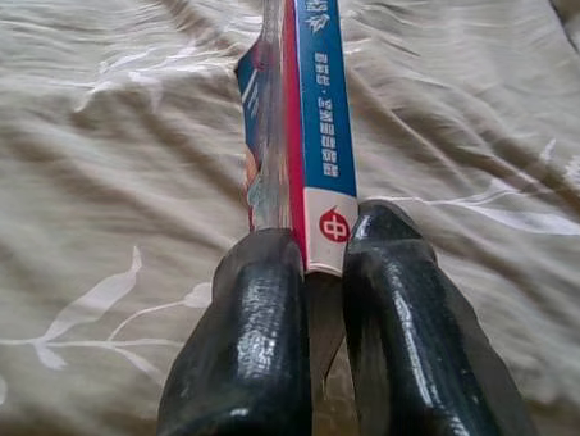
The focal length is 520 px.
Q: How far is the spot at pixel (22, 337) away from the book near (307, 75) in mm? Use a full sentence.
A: Taking depth into account, the spot at pixel (22, 337) and the book near (307, 75) are 241mm apart.
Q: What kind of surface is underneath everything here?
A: Wrinkled beige fabric with a leafy pattern
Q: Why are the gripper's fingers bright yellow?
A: They're black, not yellow.
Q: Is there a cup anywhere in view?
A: No, there is no cup in view.
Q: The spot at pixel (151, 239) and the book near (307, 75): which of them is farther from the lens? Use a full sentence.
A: In terms of distance to the camera, between the spot at pixel (151, 239) and the book near (307, 75) the larger belongs to the spot at pixel (151, 239).
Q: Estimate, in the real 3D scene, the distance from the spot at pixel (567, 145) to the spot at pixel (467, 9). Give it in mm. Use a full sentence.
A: The vector from the spot at pixel (567, 145) to the spot at pixel (467, 9) has a length of 176mm.
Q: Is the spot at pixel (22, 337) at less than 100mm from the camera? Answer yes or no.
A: No
